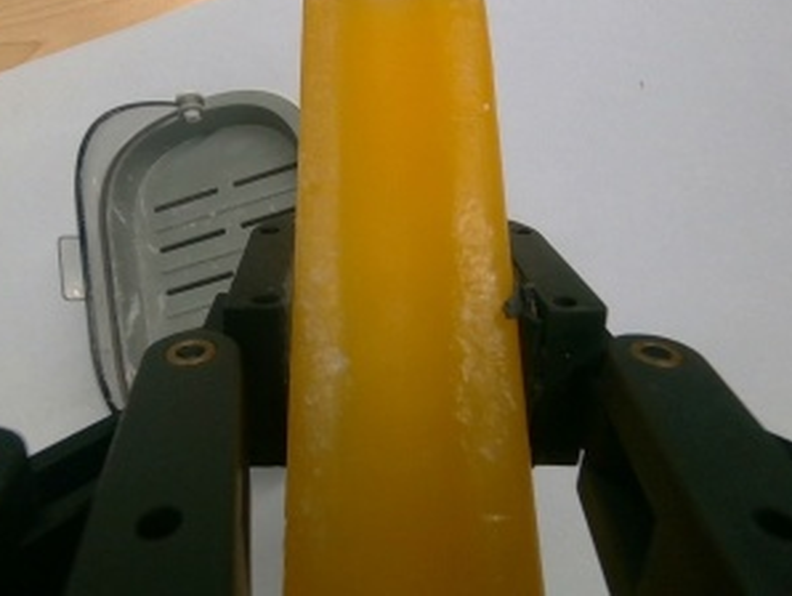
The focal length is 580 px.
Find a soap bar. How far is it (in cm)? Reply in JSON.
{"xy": [410, 488], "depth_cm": 7.4}
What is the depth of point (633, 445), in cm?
6.6
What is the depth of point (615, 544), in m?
0.07
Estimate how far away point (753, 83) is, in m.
0.28
